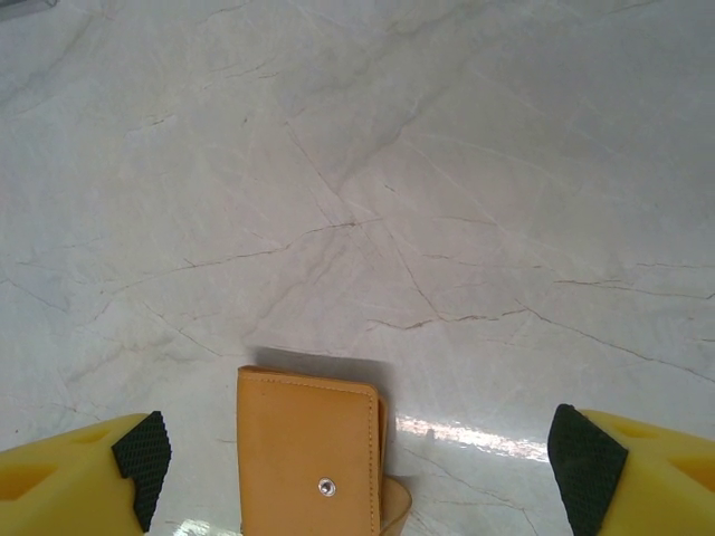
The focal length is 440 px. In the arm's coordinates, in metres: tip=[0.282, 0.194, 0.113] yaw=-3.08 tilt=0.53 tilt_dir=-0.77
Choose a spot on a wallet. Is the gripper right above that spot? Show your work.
Wallet: pixel (311, 432)
Spot straight below the gripper: (446, 331)
Offset right in the image ~ -0.061 m
Offset up in the image ~ -0.049 m
Image right, in the arm's axes = (cos(yaw), sin(yaw)) = (cos(-3.08), sin(-3.08)) = (-0.998, -0.062)
Image up, in the arm's axes = (-sin(yaw), cos(yaw)) = (0.062, -0.998)
Move = offset right * image right + offset up * image up = -0.061 * (-0.998, -0.062) + (-0.049) * (0.062, -0.998) = (0.058, 0.053) m
Target = tip + move = (0.282, 0.194) + (0.058, 0.053) = (0.340, 0.247) m
Distance to move = sqrt(0.058**2 + 0.053**2) = 0.079 m
Lined up (within 0.02 m)? 0.079 >= 0.02, so no
